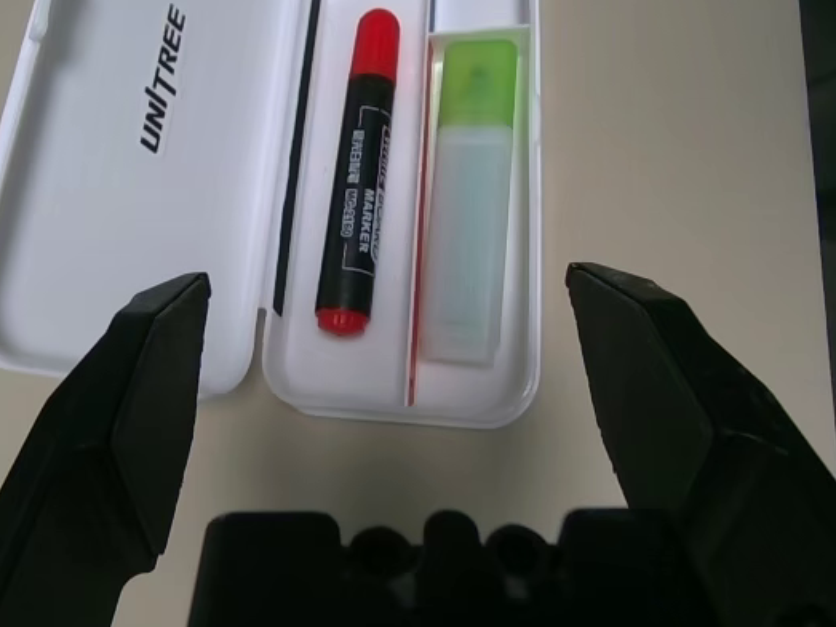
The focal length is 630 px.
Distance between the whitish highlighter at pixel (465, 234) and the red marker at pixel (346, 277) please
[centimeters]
Approximately 4.2 centimeters.

